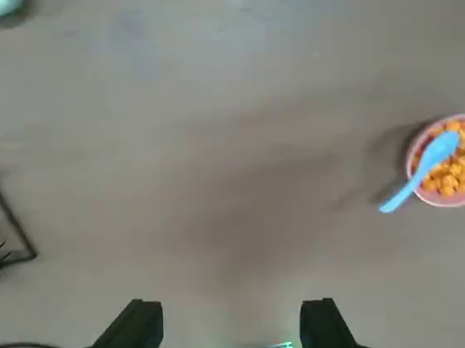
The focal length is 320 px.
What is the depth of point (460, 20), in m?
0.423
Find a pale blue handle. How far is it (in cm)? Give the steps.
Position in the image: (414, 183)
Edge pixels: (384, 212), (429, 168)
Apparent size = √((429 - 384)² + (212 - 168)²) = 63 px
Physical size ≈ 8.8 cm
Depth = focal length × physical size / apparent size = 320 × 8.8 / 63 = 44.7 cm
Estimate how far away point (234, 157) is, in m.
0.501
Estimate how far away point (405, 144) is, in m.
0.493
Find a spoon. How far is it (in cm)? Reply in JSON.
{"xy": [442, 148], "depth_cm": 45.3}
